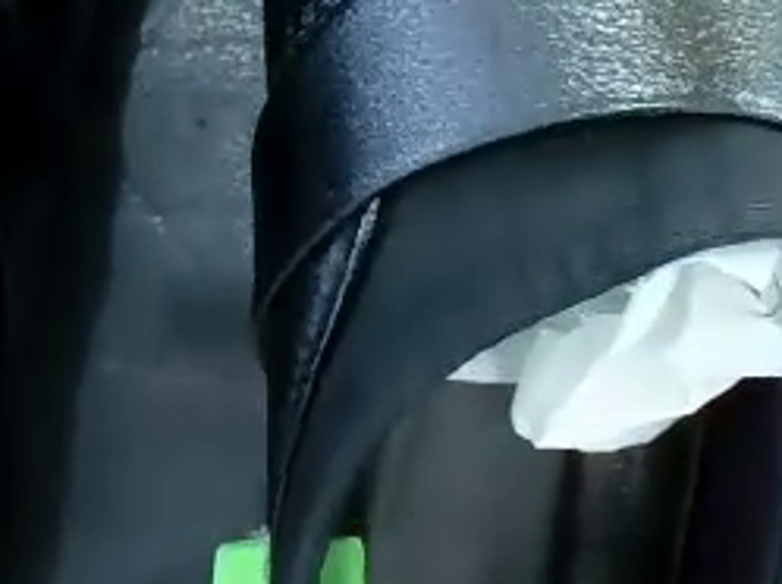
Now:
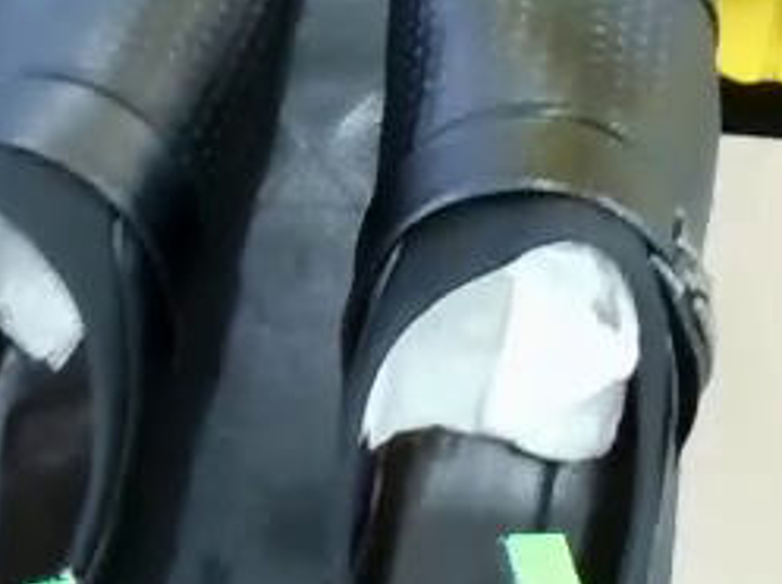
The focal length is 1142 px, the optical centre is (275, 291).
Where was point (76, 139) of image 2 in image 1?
out of view
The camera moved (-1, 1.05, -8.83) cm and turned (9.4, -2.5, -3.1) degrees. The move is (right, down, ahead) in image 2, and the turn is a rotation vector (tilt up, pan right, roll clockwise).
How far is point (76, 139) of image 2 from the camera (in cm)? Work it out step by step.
In image 1: out of view, so can't triangulate
Estimated depth ≈ 22.5 cm
